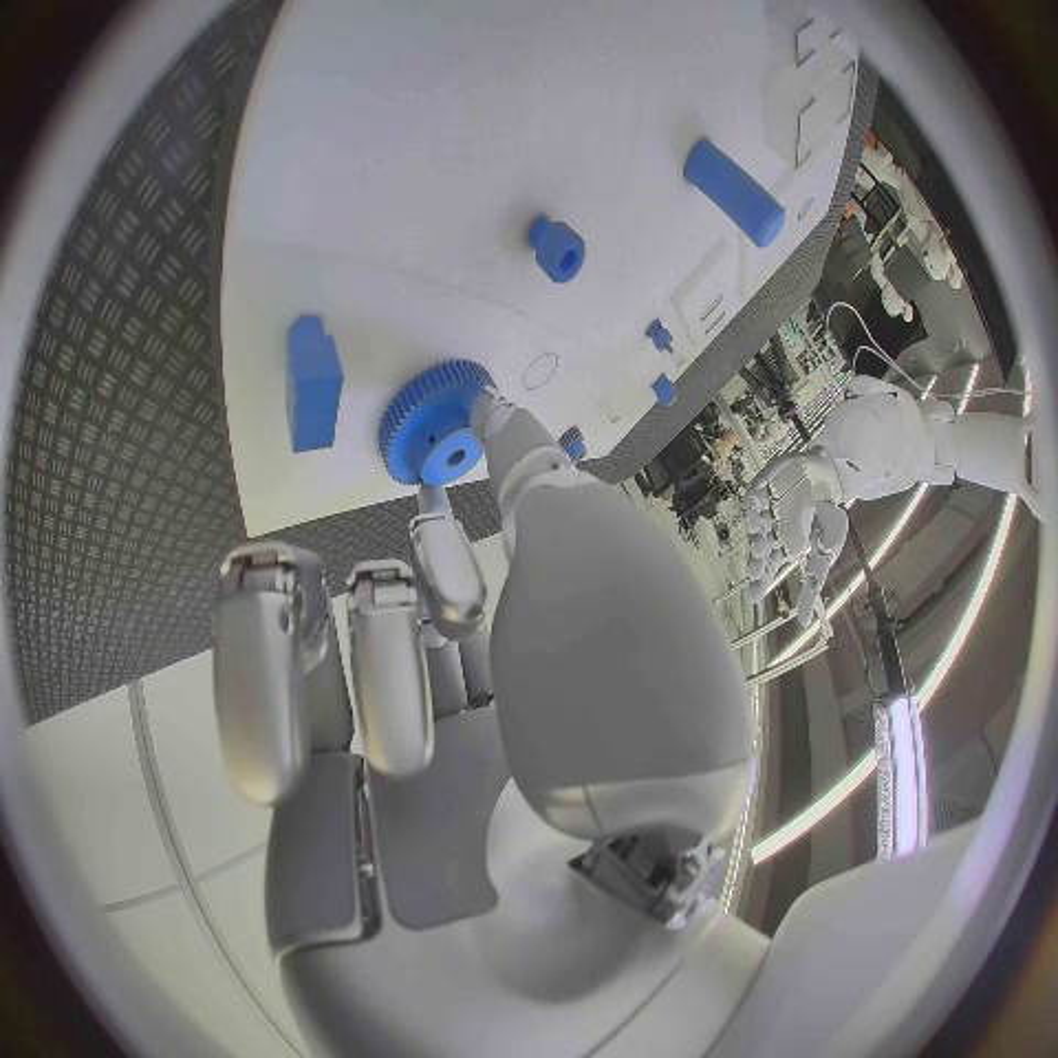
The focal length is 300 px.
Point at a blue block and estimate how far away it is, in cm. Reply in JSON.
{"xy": [316, 382], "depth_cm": 6.1}
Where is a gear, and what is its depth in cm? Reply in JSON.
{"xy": [435, 426], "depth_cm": 12.3}
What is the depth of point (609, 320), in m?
0.158
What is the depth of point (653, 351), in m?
0.225
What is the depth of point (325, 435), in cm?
7.4
